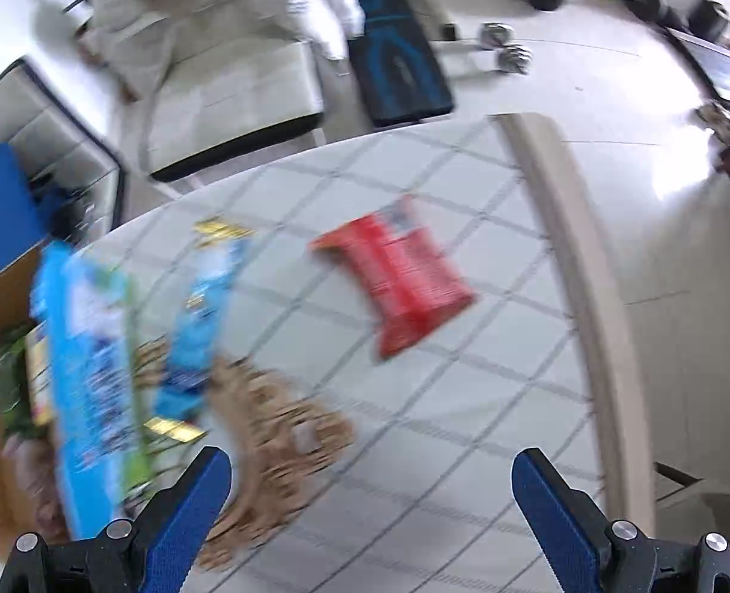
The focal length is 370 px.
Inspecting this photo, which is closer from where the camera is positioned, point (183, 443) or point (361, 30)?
point (183, 443)

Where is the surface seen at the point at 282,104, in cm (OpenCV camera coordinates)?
(-16.9, -40.6, 68.7)

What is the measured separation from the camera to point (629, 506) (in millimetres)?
212

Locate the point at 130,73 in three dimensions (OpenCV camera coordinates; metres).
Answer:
(-0.629, -0.638, 0.723)

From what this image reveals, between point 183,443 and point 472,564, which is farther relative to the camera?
point 183,443

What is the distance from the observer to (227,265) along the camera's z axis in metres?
0.280

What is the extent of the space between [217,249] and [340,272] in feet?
0.333

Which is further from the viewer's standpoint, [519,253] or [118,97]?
[118,97]

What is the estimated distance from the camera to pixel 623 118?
1087mm

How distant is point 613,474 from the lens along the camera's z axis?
22.1 cm

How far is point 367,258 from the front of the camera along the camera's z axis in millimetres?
251

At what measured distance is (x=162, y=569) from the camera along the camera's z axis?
0.057 m

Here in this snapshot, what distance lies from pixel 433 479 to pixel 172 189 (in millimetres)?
1217

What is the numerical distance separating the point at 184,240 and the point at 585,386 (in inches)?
13.97

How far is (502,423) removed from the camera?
24.3 centimetres

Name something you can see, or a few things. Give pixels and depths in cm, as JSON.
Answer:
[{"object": "red packet", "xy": [403, 283], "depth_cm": 24.5}, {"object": "white diamond-pattern cloth", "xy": [433, 422], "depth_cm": 24.8}, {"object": "blue packet", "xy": [196, 331], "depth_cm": 26.0}]

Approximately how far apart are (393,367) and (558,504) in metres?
0.191

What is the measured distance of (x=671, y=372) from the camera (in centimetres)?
86.5
